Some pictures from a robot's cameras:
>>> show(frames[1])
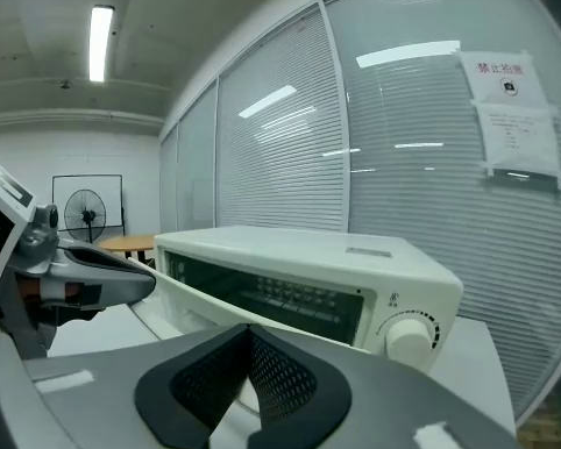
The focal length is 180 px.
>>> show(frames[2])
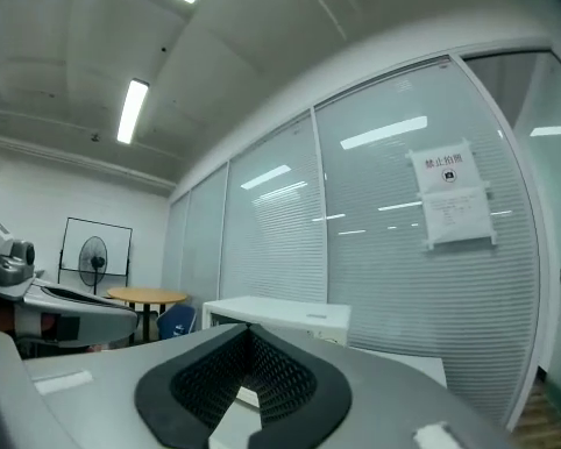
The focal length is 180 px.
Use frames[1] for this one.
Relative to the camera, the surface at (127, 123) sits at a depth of 2.28 meters.
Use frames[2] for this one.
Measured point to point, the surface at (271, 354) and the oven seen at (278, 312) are 0.41 meters apart.
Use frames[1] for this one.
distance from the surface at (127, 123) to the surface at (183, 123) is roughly 1.68 meters
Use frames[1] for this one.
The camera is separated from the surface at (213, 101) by 1.41 meters.
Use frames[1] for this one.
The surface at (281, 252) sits 0.18 meters from the camera.
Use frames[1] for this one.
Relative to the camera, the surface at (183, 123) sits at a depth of 1.91 meters.
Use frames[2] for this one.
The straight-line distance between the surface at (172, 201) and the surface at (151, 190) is 0.62 meters.
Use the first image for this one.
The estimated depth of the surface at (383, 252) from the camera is 0.19 meters.
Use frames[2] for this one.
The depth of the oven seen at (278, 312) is 0.44 meters.
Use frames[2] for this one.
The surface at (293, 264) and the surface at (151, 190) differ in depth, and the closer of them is the surface at (293, 264).
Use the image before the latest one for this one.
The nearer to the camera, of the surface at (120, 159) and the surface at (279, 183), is the surface at (279, 183).
